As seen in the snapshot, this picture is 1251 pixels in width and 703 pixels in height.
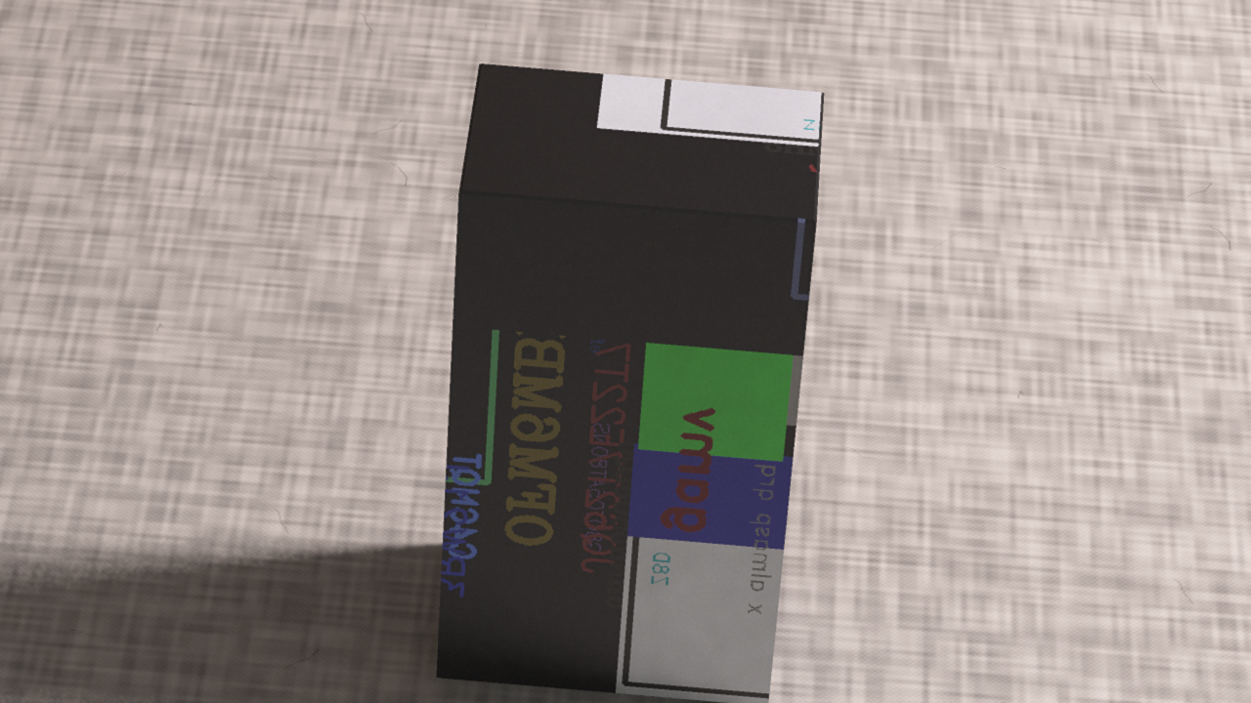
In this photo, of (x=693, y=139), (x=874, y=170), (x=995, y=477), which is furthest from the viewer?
(x=874, y=170)

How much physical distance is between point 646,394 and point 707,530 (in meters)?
0.048

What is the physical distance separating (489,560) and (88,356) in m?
0.187

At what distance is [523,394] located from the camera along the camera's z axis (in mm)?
1290

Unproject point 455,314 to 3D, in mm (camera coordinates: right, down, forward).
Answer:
(-44, -9, 1276)

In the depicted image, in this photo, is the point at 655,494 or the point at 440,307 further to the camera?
the point at 440,307

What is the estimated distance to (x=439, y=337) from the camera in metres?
1.474

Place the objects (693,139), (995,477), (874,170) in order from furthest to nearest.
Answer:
1. (874,170)
2. (995,477)
3. (693,139)

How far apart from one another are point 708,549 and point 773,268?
0.095 m

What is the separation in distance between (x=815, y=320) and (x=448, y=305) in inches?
4.36

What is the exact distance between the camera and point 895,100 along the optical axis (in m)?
1.587

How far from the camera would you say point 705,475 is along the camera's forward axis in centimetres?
130.2

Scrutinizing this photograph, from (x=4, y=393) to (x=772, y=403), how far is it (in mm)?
268

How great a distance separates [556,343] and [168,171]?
0.944 ft

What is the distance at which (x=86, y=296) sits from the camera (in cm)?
148.0

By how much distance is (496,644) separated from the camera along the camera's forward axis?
1.343 m

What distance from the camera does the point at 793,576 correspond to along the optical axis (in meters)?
1.395

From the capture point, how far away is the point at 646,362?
128.1 centimetres

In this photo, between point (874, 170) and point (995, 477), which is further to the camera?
point (874, 170)

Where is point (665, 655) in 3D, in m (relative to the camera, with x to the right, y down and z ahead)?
(0.011, 0.082, 1.341)

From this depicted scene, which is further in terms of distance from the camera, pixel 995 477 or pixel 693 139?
pixel 995 477

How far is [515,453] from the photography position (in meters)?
1.302

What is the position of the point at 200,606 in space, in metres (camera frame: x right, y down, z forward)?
(-0.117, 0.071, 1.370)
